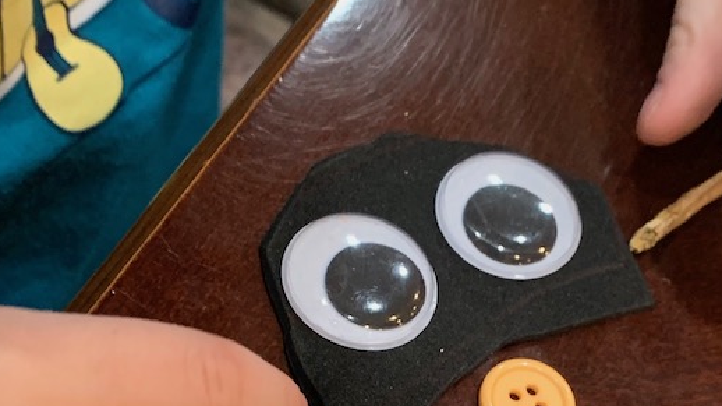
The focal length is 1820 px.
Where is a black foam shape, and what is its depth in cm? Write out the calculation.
Pixel: (463, 288)
Opposite edges: (279, 321), (627, 249)
Span in the image = sqrt((627 - 279)**2 + (321 - 249)**2) = 355 px
True span ~ 6.7 cm
Depth = focal length * true span / span in the image = 1820 * 6.7 / 355 = 34.3 cm
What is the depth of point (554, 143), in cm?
36.7
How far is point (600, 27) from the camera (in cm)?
38.4
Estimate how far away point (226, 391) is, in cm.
30.2
